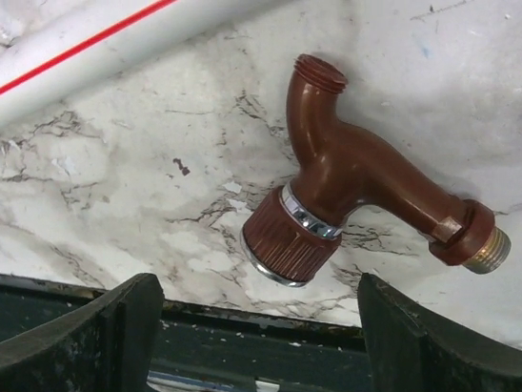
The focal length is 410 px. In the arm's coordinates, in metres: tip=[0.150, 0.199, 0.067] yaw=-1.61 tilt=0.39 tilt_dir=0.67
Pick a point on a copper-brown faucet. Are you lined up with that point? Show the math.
Copper-brown faucet: pixel (355, 174)
Spot straight below the gripper: (271, 254)
Gap right in the image ≈ 0.029 m
Gap up in the image ≈ 0.032 m
Image right, in the arm's axes = (cos(yaw), sin(yaw)) = (cos(-1.61), sin(-1.61)) = (-0.039, -0.999)
Image up, in the arm's axes = (-sin(yaw), cos(yaw)) = (0.999, -0.039)
Move = gap right × image right + gap up × image up = 0.029 × (-0.039, -0.999) + 0.032 × (0.999, -0.039) = (0.031, -0.030) m
New position = tip + move = (0.150, 0.199) + (0.031, -0.030) = (0.181, 0.169) m
Length of the move = √(0.031² + (-0.030)²) = 0.043 m
Lined up (within 0.02 m)? 0.043 ≥ 0.02, so no
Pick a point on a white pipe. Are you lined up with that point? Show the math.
White pipe: pixel (114, 32)
Spot straight below the gripper: (271, 254)
Gap right in the image ≈ -0.056 m
Gap up in the image ≈ 0.078 m
Image right, in the arm's axes = (cos(yaw), sin(yaw)) = (cos(-1.61), sin(-1.61)) = (-0.039, -0.999)
Image up, in the arm's axes = (-sin(yaw), cos(yaw)) = (0.999, -0.039)
Move = gap right × image right + gap up × image up = -0.056 × (-0.039, -0.999) + 0.078 × (0.999, -0.039) = (0.080, 0.053) m
New position = tip + move = (0.150, 0.199) + (0.080, 0.053) = (0.230, 0.252) m
Length of the move = √(0.080² + 0.053²) = 0.096 m
Lined up (within 0.02 m)? 0.096 ≥ 0.02, so no
